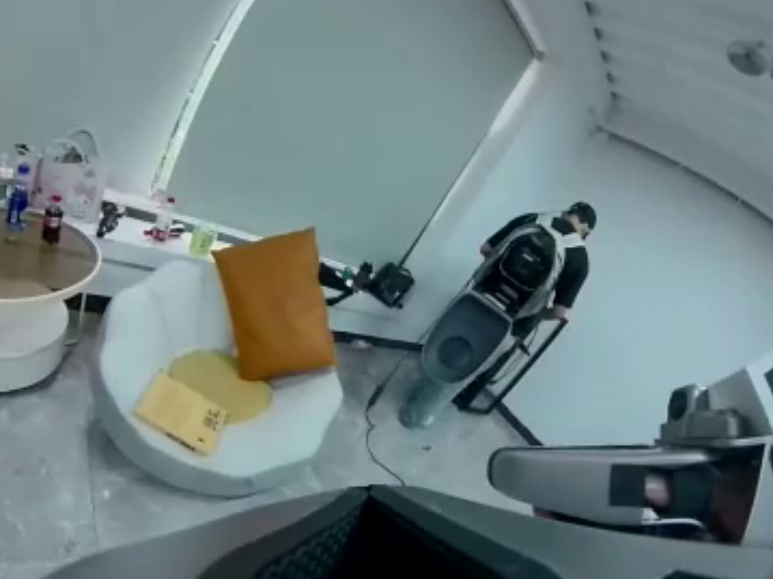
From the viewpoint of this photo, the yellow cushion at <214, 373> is 112 centimeters away.
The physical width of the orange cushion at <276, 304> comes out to 34 centimeters.
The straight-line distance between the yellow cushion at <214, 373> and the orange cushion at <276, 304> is 34 centimeters.
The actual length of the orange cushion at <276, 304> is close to 51 centimeters.
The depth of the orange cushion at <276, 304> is 114 centimeters.
